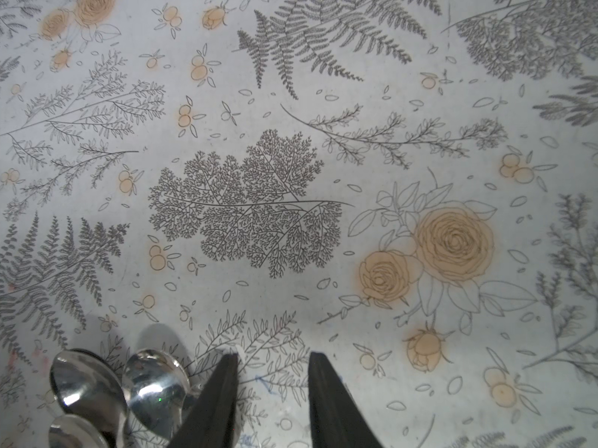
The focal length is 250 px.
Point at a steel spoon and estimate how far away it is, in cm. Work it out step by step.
Position in the image: (73, 433)
Opposite edges: (49, 431), (98, 431)
Apparent size = 98 - 49 = 49 px
True size ≈ 2.8 cm
Depth = focal length × true size / apparent size = 250 × 2.8 / 49 = 14.3 cm
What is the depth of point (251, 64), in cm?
17.8
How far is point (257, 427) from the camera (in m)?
0.140
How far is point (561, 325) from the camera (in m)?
0.123
